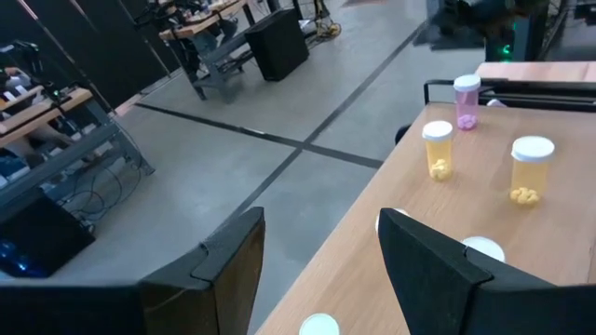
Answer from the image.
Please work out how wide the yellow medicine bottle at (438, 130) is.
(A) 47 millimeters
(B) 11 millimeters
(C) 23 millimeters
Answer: (C)
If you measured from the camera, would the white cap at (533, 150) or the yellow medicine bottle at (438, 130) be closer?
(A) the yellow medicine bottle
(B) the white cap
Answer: (B)
